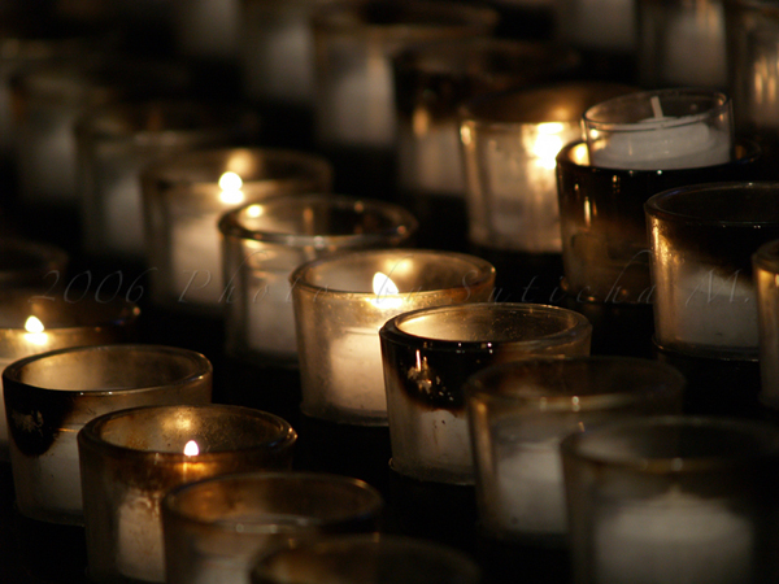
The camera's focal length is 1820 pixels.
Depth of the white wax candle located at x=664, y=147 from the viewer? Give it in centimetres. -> 62.9
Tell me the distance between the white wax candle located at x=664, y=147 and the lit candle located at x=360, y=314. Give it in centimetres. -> 12.1
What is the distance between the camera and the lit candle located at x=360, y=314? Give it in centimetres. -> 64.4
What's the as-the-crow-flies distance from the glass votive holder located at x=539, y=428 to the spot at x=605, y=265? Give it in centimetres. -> 13.6
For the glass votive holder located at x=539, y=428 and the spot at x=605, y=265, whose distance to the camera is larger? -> spot at x=605, y=265
